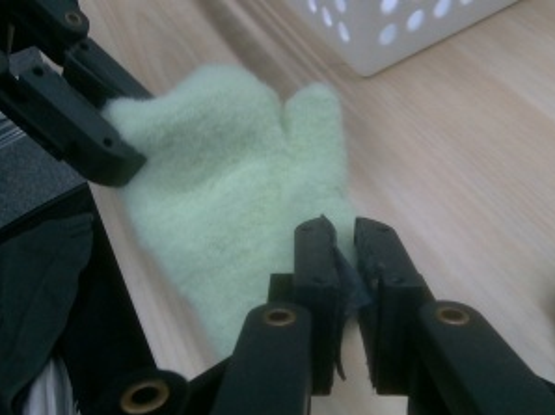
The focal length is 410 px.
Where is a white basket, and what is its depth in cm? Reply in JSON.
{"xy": [377, 32], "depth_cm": 17.6}
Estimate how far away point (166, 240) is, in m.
0.12
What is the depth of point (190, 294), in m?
0.12
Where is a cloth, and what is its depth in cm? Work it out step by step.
Pixel: (241, 175)
Edge pixels: (140, 239), (345, 160)
Apparent size = √((345 - 140)² + (239 - 160)²) = 220 px
Actual size ≈ 7.0 cm
Depth = focal length × actual size / apparent size = 410 × 7.0 / 220 = 13.0 cm
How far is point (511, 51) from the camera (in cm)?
19.4
